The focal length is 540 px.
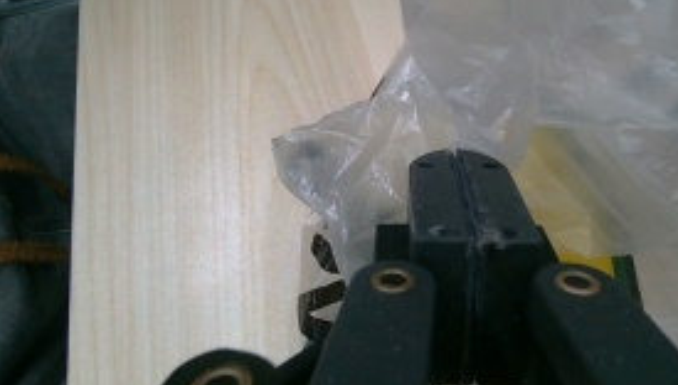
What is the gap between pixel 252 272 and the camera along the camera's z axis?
0.160m

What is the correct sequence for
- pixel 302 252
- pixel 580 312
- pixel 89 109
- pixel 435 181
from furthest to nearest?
pixel 89 109, pixel 302 252, pixel 435 181, pixel 580 312

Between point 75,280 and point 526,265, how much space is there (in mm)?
144

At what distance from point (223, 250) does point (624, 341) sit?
0.415 ft

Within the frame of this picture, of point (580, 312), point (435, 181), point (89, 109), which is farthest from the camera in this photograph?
point (89, 109)

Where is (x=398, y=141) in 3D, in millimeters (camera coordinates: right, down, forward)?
(15, -13, 136)

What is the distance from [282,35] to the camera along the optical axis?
198 millimetres

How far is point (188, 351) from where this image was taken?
154 millimetres

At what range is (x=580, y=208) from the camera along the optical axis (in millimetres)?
127

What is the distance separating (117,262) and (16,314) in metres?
0.134

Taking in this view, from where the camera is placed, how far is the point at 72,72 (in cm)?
34.1

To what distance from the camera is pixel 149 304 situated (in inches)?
6.39

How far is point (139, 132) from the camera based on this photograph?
19.1cm

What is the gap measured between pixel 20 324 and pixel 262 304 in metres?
0.173

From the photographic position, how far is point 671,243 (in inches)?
4.86

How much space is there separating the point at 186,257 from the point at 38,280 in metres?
0.158

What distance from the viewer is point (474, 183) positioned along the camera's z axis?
0.296ft

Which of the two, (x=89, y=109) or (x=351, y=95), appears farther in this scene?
(x=89, y=109)

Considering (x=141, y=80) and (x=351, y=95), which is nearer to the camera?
(x=351, y=95)

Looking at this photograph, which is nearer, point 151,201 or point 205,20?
point 151,201

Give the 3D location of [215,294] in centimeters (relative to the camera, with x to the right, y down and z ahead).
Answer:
(-3.4, 2.9, 15.9)

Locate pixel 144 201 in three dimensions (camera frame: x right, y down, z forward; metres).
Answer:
(-0.061, 0.002, 0.179)

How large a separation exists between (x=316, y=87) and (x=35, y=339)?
19.3 centimetres
